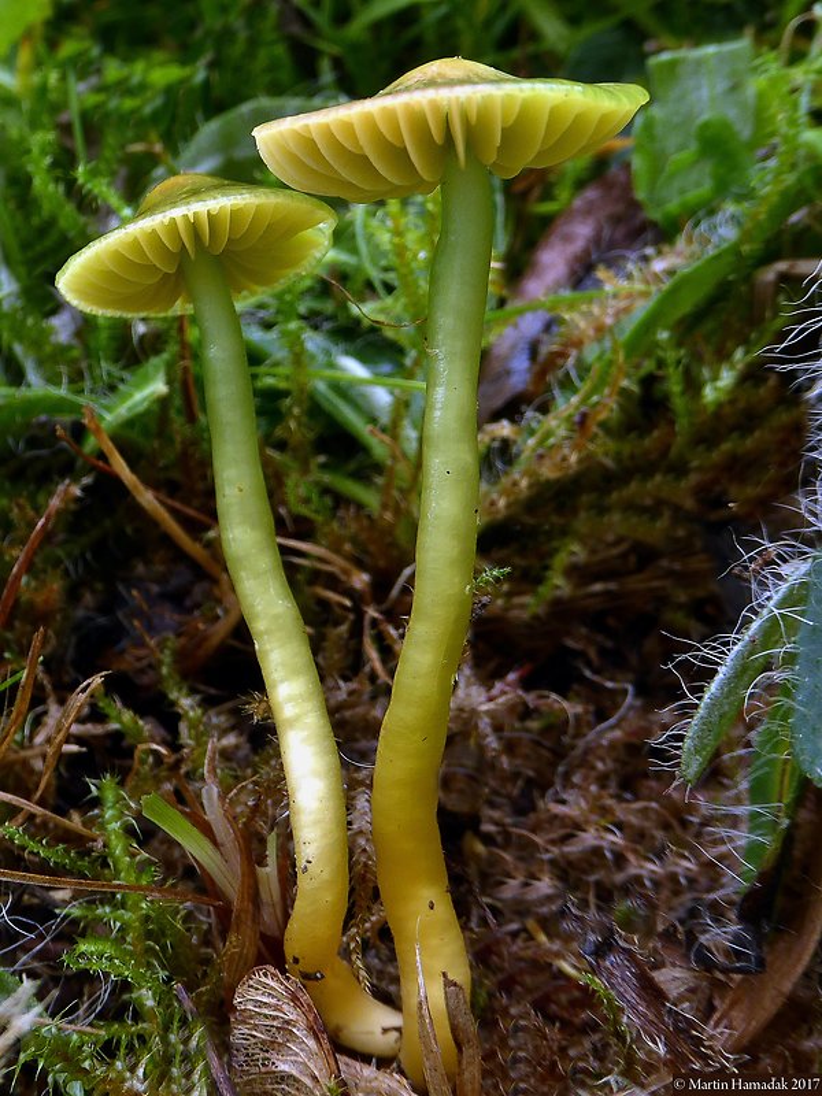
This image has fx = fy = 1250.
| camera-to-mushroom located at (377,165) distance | 76 millimeters |
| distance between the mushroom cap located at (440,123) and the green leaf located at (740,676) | 36 millimeters |
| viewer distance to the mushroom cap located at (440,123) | 72 millimeters |
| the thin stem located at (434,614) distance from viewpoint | 75 millimeters |
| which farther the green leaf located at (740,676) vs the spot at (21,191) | the spot at (21,191) |
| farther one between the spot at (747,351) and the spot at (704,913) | the spot at (747,351) |
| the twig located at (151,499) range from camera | 92 millimeters |
